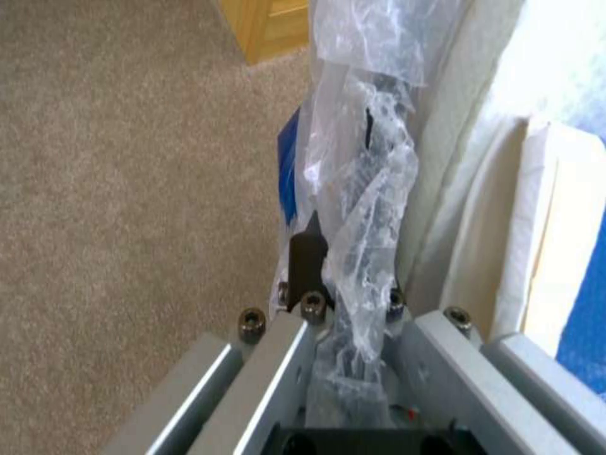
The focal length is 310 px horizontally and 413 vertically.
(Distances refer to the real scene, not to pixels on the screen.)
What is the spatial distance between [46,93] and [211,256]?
0.30m

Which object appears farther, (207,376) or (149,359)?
(149,359)

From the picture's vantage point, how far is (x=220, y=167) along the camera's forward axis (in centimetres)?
53.1

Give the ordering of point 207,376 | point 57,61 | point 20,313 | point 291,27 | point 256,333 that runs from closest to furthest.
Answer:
point 207,376 → point 256,333 → point 20,313 → point 57,61 → point 291,27

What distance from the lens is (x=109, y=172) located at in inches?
17.83

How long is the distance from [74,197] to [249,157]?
0.886 feet

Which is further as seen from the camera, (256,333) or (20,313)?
(20,313)

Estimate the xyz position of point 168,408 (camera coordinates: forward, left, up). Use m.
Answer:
(0.067, 0.029, -0.030)

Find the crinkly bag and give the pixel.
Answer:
(367, 189)

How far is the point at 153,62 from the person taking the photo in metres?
0.53

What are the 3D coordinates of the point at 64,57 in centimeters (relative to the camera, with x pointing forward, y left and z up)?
(47.0, 36.9, 19.9)

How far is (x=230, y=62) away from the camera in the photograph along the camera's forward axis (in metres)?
0.59

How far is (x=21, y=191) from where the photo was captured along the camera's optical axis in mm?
404

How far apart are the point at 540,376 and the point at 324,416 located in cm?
5.6

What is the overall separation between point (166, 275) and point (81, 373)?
0.436 feet

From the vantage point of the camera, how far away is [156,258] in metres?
0.45

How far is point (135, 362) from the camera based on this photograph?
0.39m

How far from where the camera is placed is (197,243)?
47.7 cm
